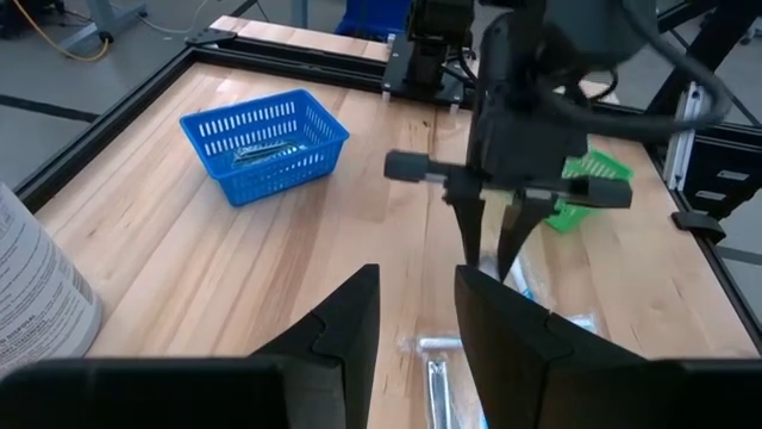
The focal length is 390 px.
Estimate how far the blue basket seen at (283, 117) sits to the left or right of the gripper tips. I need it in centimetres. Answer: 13.8 to the left
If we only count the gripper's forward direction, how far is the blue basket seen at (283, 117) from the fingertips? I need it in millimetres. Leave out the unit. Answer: 403
